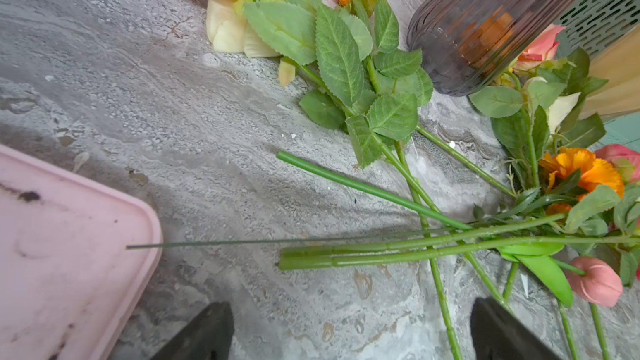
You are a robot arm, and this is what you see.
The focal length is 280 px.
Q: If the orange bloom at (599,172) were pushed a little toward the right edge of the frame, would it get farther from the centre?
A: yes
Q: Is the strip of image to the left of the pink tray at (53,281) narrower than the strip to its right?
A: yes
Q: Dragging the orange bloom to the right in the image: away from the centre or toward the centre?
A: away from the centre
